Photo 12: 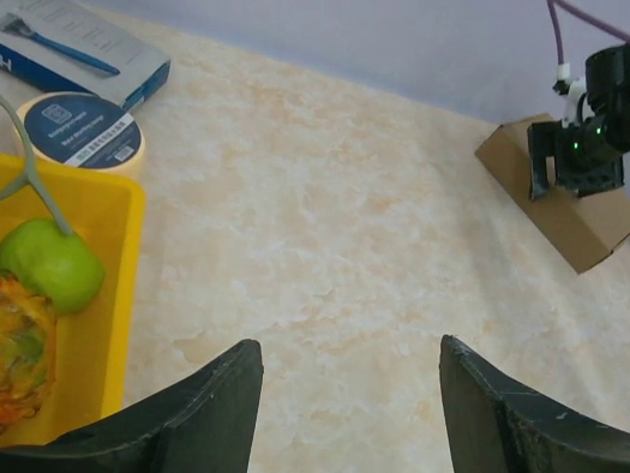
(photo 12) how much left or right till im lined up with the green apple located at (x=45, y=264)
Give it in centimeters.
Left: 21.3 cm
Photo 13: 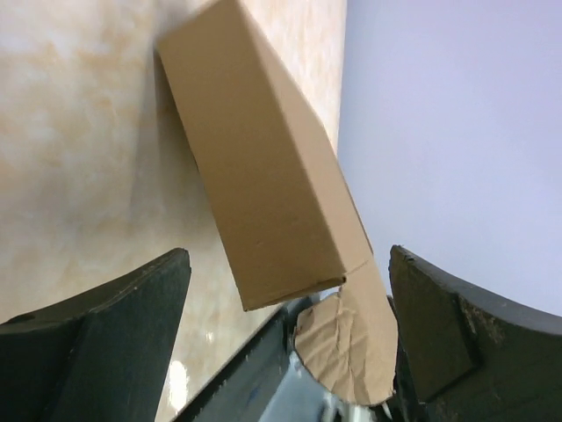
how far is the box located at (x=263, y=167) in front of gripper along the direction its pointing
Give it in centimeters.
6.5 cm
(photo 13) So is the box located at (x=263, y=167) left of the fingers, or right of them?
Left
